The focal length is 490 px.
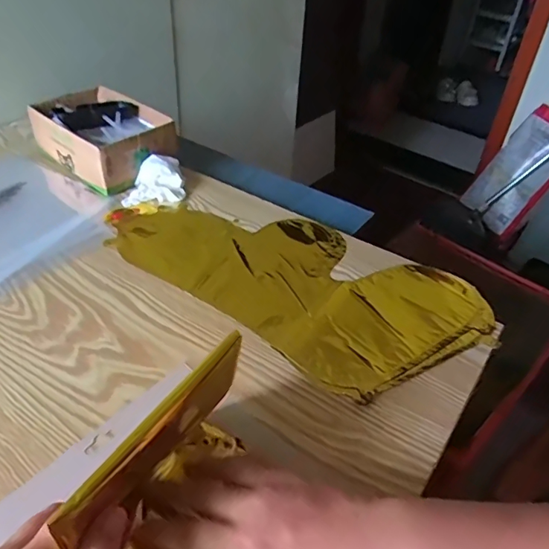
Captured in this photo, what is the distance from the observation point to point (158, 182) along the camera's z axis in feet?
2.182

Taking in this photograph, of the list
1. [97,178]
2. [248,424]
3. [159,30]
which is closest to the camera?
[248,424]

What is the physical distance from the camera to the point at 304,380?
1.459 ft

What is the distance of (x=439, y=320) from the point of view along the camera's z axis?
50.3 cm

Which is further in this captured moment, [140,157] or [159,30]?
[159,30]

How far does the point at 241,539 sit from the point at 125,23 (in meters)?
1.013

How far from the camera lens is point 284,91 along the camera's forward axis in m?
1.716

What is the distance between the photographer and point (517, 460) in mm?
737

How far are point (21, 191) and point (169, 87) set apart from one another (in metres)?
0.557

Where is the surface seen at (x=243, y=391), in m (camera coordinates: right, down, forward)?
(-0.027, 0.102, 0.428)

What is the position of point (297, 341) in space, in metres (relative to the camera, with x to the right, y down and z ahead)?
(0.022, 0.064, 0.476)

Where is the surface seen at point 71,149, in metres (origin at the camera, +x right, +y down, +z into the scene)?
(-0.275, -0.169, 0.669)

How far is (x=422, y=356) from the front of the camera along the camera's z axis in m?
0.468

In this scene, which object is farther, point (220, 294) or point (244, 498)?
point (220, 294)

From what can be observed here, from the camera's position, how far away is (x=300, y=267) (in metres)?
0.562

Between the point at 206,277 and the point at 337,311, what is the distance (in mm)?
152

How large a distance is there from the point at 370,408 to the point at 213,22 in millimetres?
1451

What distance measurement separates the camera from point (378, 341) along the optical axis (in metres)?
0.474

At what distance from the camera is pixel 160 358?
1.498 ft

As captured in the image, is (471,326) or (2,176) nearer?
(471,326)

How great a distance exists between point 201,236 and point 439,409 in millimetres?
328

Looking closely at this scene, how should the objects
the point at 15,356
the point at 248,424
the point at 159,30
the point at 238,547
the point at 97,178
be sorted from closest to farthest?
the point at 238,547 < the point at 248,424 < the point at 15,356 < the point at 97,178 < the point at 159,30

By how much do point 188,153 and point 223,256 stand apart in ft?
0.815
